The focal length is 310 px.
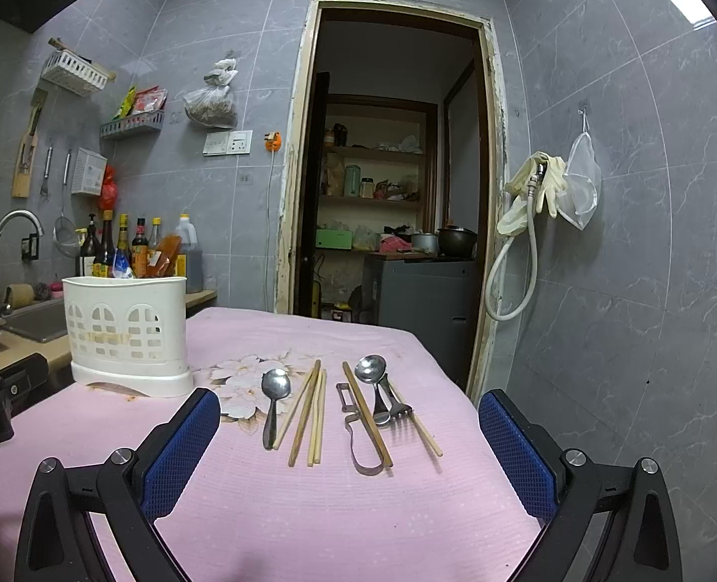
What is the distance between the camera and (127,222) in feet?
2.923

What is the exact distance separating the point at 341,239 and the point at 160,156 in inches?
54.04

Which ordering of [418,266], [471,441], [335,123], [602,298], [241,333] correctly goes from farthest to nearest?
[335,123] → [418,266] → [602,298] → [241,333] → [471,441]

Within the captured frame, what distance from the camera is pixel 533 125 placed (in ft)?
2.862

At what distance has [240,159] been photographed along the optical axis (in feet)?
2.938

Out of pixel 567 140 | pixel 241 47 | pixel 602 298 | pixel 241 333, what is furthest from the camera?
pixel 241 47

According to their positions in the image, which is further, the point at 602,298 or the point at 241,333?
the point at 602,298

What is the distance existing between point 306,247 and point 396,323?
0.707 meters

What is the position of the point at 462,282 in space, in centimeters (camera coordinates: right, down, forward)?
(48.3, -4.2, 138.7)

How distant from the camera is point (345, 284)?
2248mm

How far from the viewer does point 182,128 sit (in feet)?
2.824

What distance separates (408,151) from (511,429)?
7.666 ft

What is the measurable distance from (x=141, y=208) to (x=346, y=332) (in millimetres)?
903

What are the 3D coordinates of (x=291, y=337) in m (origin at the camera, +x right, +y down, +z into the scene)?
(-0.116, 0.081, 0.523)

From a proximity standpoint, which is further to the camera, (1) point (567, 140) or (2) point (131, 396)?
(1) point (567, 140)

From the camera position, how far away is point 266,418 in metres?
0.277

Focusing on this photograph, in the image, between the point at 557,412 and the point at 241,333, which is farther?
the point at 557,412

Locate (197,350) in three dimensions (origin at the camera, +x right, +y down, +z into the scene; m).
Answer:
(-0.246, 0.090, 0.421)

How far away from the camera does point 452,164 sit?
1.878 m

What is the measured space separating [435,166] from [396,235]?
0.609m

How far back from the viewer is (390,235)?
2.130 m

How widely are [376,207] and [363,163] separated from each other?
1.152 feet

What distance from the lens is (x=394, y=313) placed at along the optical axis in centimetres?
135.9
